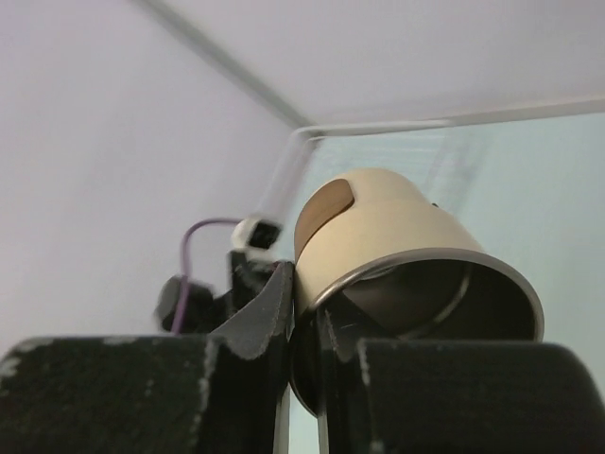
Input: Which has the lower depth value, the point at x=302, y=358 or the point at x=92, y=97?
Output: The point at x=302, y=358
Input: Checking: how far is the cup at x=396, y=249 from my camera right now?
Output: ~9.7 cm
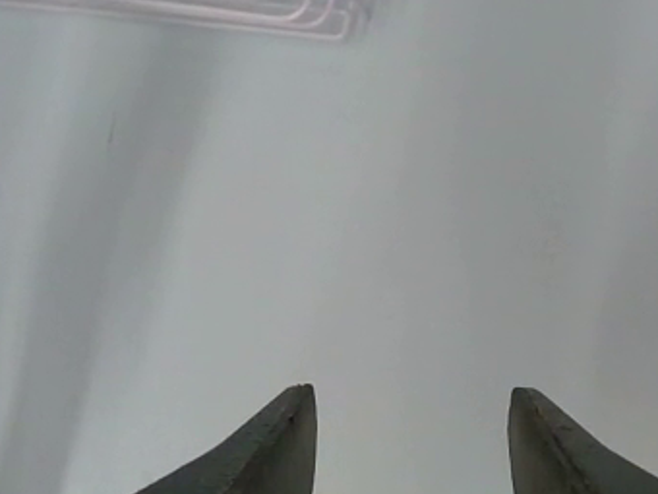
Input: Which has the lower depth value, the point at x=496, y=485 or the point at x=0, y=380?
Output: The point at x=496, y=485
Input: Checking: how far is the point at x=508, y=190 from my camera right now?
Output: ~37.8 cm
